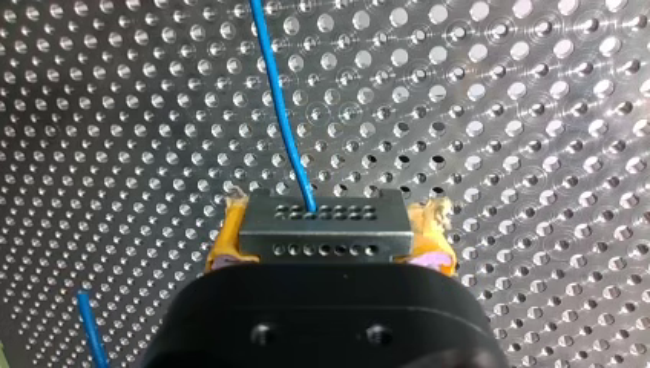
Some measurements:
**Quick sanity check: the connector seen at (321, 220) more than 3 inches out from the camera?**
yes

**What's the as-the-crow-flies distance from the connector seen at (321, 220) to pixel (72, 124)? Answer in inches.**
11.4

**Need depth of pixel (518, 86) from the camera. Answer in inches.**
9.4

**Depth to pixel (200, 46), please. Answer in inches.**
11.0

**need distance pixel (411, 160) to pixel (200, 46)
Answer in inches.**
5.7

